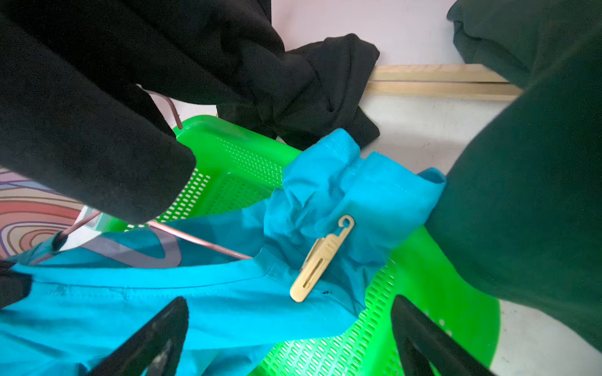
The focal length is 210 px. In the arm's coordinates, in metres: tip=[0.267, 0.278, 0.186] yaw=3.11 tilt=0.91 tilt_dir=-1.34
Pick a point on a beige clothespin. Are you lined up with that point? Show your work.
Beige clothespin: at (302, 284)
Where the gripper would land if lowered straight down: (326, 297)
Gap right in the image: about -0.015 m
Gap up in the image: about 0.009 m
Image right, in the arm's axes = (cos(yaw), sin(yaw)) = (cos(3.11), sin(3.11)) = (-1.000, 0.032)
Image up, in the arm's axes = (-sin(yaw), cos(yaw)) = (-0.032, -1.000)
Move = gap right * image right + gap up * image up = -0.015 * (-1.000, 0.032) + 0.009 * (-0.032, -1.000) = (0.015, -0.009) m
Goal = tip + move = (0.267, 0.278) + (0.015, -0.009) = (0.282, 0.269) m
Length of the move = sqrt(0.015^2 + (-0.009)^2) = 0.017 m
Lined up (within 0.02 m)? 0.017 < 0.02, so yes
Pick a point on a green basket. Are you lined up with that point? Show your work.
Green basket: at (247, 152)
Where the gripper would land if lowered straight down: (326, 297)
Gap right in the image: about -0.093 m
Gap up in the image: about 0.152 m
Image right, in the arm's axes = (cos(yaw), sin(yaw)) = (cos(3.11), sin(3.11)) = (-1.000, 0.032)
Image up, in the arm's axes = (-sin(yaw), cos(yaw)) = (-0.032, -1.000)
Move = gap right * image right + gap up * image up = -0.093 * (-1.000, 0.032) + 0.152 * (-0.032, -1.000) = (0.088, -0.155) m
Goal = tip + move = (0.267, 0.278) + (0.088, -0.155) = (0.355, 0.123) m
Length of the move = sqrt(0.088^2 + (-0.155)^2) = 0.178 m
Lined up (within 0.02 m)? 0.178 >= 0.02, so no
